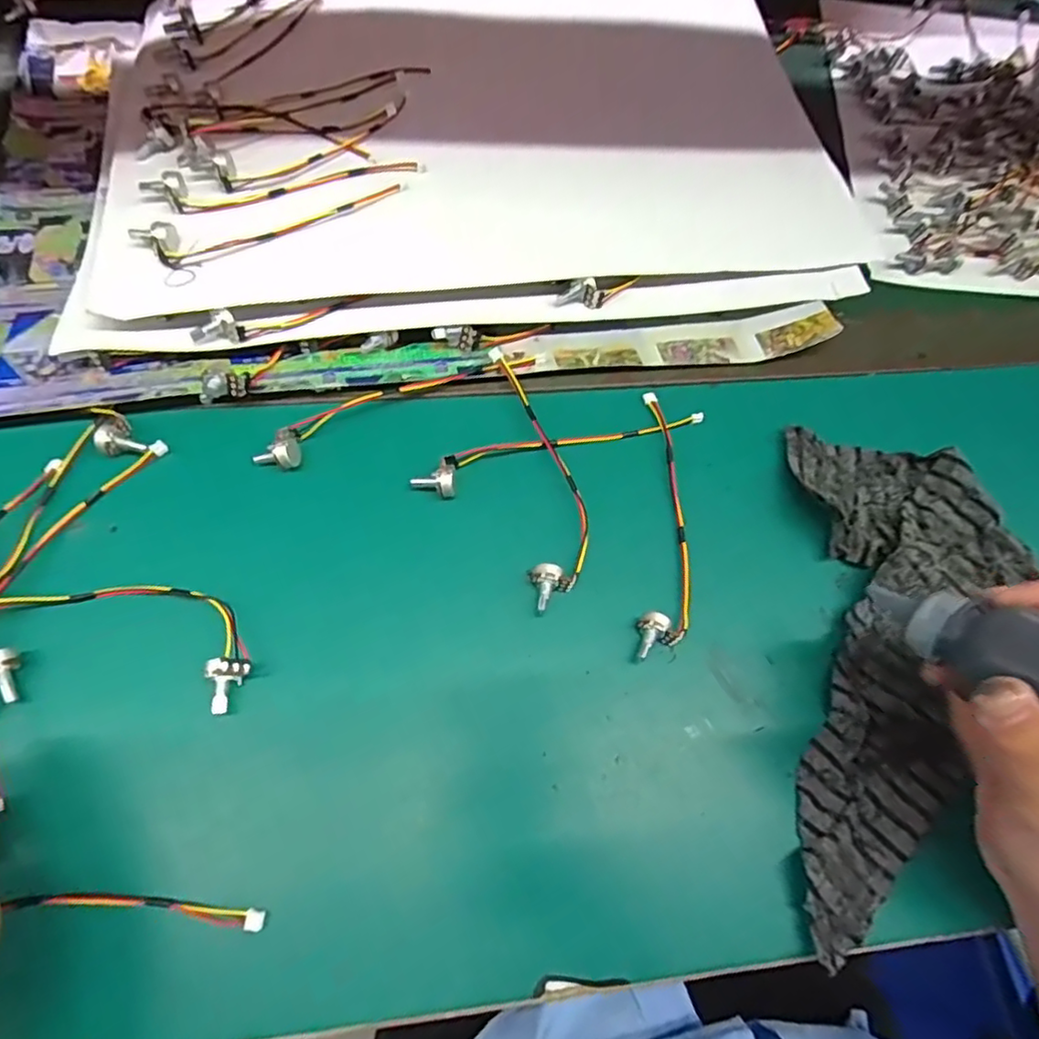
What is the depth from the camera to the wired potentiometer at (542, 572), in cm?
35.0
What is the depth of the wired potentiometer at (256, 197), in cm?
38.2
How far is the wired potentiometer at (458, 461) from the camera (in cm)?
35.8
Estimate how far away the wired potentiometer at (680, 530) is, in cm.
34.6
